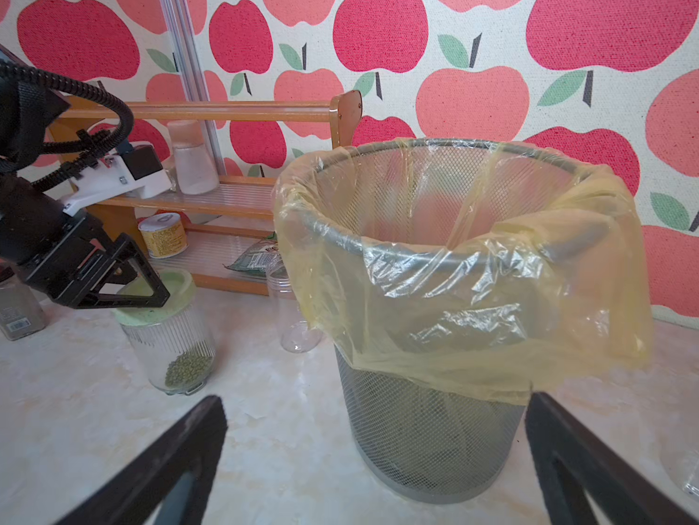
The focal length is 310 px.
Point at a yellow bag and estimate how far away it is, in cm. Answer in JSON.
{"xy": [464, 252], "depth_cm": 15.1}
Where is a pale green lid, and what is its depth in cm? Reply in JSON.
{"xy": [177, 279], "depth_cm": 37.3}
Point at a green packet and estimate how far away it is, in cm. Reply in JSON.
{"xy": [258, 258], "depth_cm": 59.9}
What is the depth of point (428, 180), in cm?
35.8
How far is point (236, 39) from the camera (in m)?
0.71
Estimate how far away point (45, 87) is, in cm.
21.8
